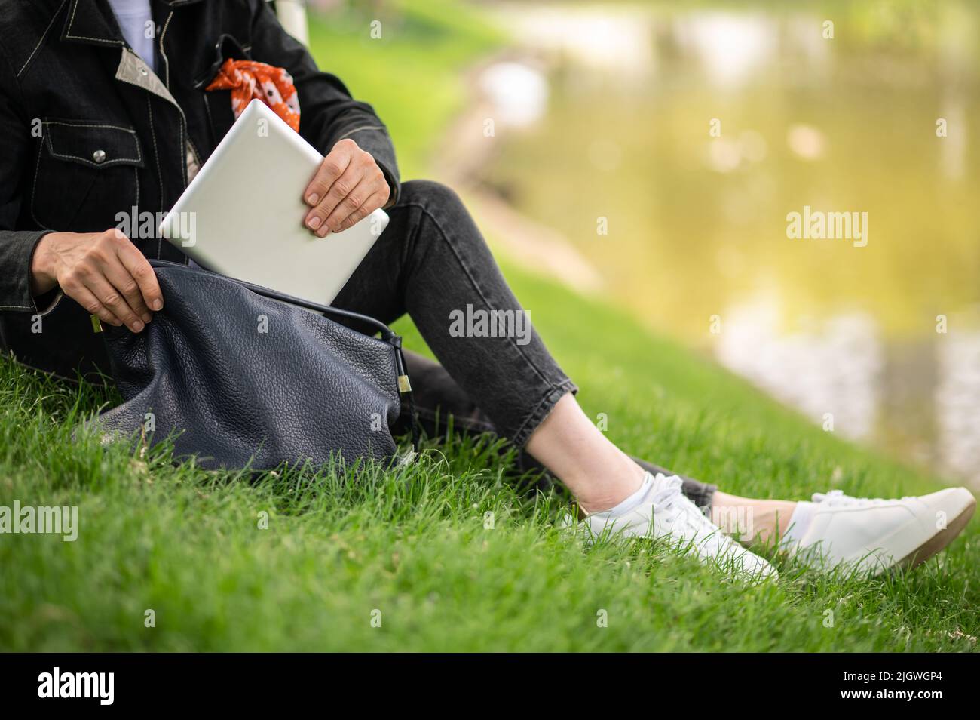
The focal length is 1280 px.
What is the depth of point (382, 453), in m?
1.45
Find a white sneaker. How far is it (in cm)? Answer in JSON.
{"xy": [678, 530], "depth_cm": 154.2}
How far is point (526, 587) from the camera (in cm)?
130.8
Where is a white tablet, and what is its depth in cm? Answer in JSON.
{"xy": [265, 213], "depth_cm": 142.8}
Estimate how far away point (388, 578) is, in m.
1.29
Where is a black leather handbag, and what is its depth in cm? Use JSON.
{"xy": [255, 378], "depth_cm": 140.2}
